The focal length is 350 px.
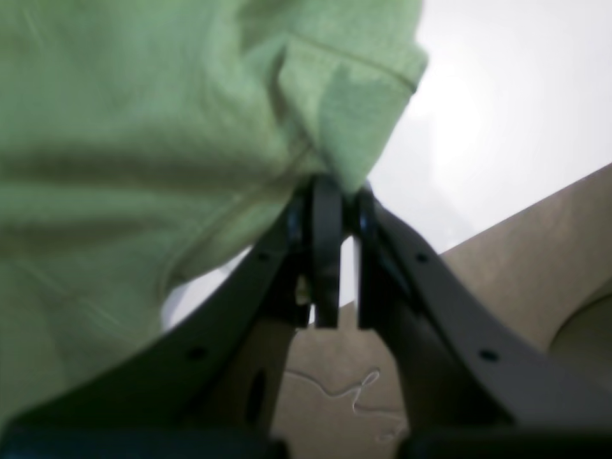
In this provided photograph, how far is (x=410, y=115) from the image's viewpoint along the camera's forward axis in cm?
16.9

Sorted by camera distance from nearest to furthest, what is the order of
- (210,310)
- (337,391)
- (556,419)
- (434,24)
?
(556,419)
(210,310)
(434,24)
(337,391)

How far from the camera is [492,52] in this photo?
15.7cm

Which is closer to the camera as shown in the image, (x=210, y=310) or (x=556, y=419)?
(x=556, y=419)

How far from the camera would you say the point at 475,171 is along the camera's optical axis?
0.182 meters

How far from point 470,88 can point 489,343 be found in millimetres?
148

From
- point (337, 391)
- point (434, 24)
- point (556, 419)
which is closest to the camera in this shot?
point (556, 419)

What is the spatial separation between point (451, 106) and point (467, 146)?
0.077ft

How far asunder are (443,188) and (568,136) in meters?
0.073

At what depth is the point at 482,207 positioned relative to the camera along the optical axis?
19.2 cm

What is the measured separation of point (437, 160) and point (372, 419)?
1377 mm

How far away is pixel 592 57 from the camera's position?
0.519 feet

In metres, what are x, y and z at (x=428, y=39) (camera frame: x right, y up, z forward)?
(0.056, 0.087, 0.154)

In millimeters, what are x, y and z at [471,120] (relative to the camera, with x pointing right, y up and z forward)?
(85, 56, 171)

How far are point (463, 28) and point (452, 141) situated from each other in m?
0.051

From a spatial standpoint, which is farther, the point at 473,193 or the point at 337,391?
the point at 337,391

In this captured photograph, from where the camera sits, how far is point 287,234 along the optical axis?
0.302 feet

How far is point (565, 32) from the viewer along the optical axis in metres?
0.153

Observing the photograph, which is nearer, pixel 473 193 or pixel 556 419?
pixel 556 419

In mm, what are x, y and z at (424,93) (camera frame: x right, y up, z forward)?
(58, 66, 165)

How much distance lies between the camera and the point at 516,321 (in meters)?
1.070

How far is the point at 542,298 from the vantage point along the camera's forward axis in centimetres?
104.4

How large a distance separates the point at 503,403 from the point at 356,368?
1.233 metres
